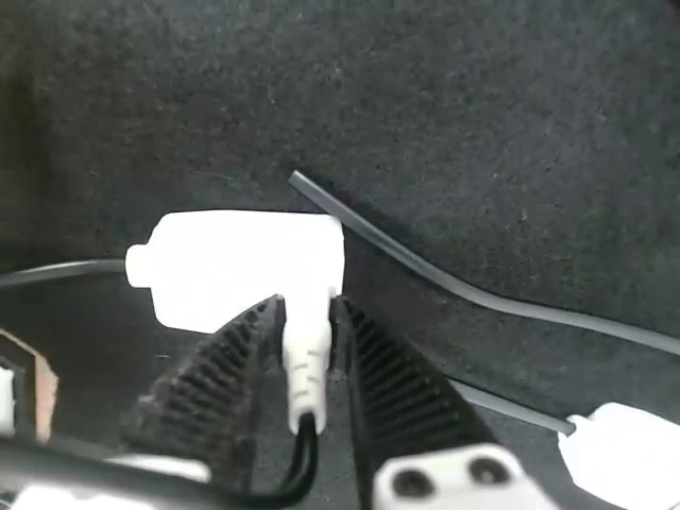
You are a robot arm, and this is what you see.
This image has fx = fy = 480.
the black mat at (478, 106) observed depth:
11cm
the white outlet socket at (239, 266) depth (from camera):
13cm
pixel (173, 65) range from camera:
10cm
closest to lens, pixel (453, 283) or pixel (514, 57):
pixel (514, 57)
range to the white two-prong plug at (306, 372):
12cm
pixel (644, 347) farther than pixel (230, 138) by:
3cm
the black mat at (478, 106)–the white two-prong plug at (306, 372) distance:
7cm
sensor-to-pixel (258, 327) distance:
11cm
